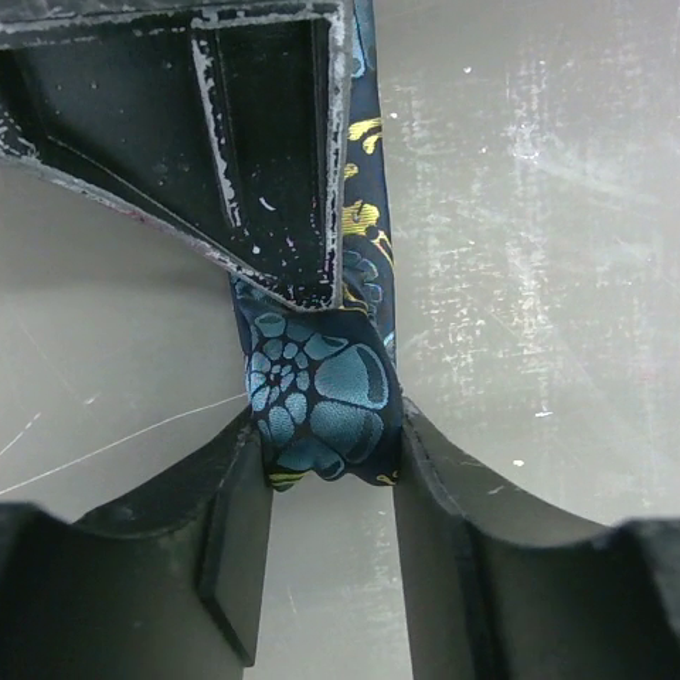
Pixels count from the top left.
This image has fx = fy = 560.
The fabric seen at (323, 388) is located 3.2 centimetres from the end effector's fingertips.
